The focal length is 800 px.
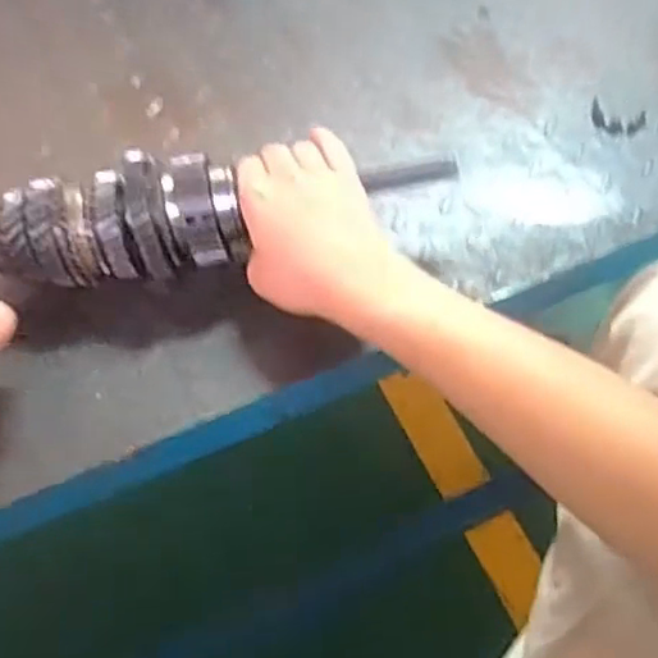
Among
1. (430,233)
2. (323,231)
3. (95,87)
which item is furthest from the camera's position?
(95,87)

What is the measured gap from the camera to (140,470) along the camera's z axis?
48.9 centimetres

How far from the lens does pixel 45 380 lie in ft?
1.705

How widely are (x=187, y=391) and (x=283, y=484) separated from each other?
1.195 feet

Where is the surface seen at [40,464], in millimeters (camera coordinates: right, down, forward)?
(-165, 80, 486)

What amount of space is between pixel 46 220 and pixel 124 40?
0.259m

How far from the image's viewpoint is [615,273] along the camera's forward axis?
0.552 m

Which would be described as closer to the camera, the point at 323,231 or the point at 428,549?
the point at 323,231

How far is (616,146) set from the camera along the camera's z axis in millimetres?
621

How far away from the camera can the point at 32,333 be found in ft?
1.762

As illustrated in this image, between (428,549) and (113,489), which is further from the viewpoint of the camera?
(428,549)

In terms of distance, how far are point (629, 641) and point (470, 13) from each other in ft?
1.799

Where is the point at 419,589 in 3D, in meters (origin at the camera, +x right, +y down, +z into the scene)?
(0.098, 0.282, 0.839)

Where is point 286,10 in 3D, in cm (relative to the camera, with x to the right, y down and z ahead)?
(-3.4, -27.6, 73.1)

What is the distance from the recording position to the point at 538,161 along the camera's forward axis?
61.8cm

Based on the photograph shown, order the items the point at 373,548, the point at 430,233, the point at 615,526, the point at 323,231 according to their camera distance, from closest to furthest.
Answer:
the point at 615,526
the point at 323,231
the point at 430,233
the point at 373,548

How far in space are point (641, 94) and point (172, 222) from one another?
39.9 centimetres

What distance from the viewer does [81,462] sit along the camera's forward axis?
486 mm

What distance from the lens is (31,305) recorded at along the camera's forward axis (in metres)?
0.550

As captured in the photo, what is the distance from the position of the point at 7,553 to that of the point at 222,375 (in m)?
0.463

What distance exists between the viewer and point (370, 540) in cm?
84.5

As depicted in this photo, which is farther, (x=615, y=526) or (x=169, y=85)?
(x=169, y=85)

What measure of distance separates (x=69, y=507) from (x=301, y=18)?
0.465m
